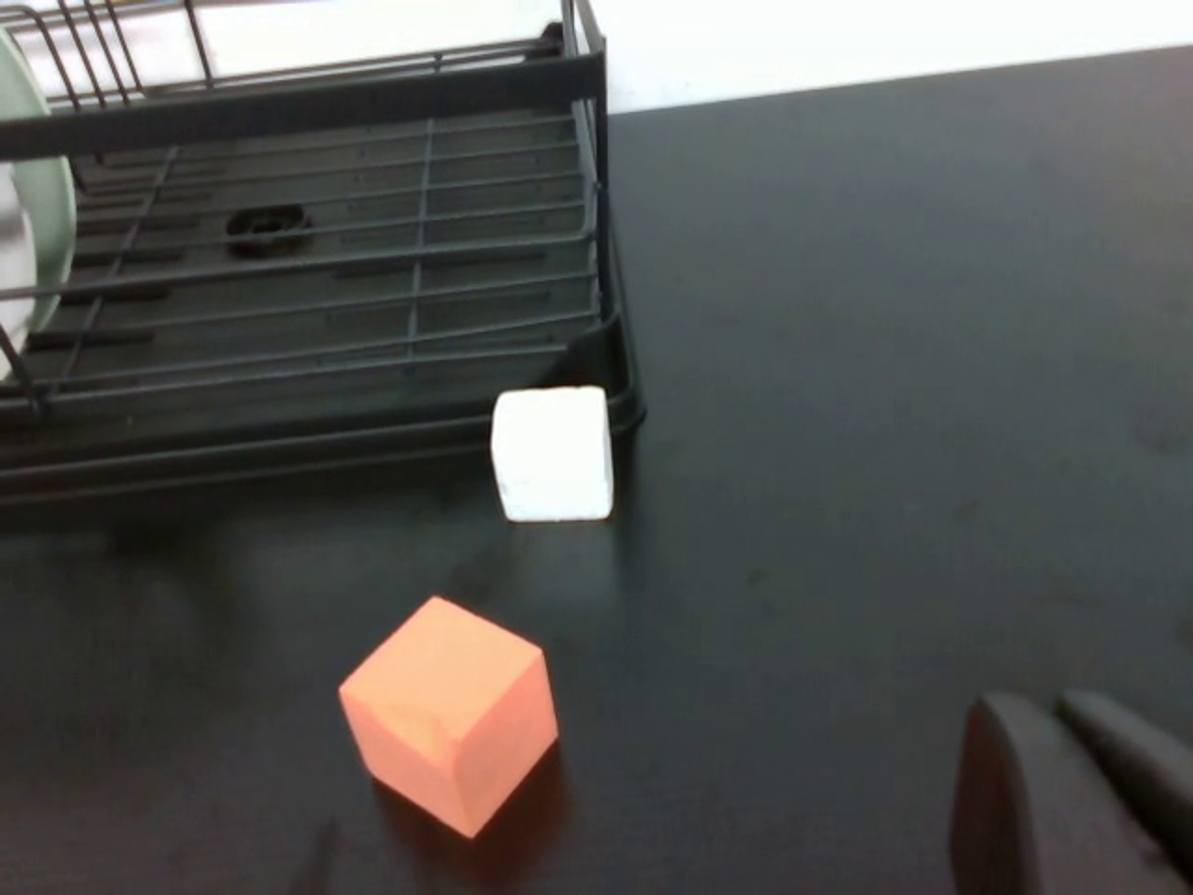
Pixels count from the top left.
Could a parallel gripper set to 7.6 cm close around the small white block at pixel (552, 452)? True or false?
true

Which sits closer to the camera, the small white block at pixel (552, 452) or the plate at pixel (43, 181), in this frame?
The nearer one is the small white block.

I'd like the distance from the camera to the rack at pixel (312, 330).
That's 46.0 cm.

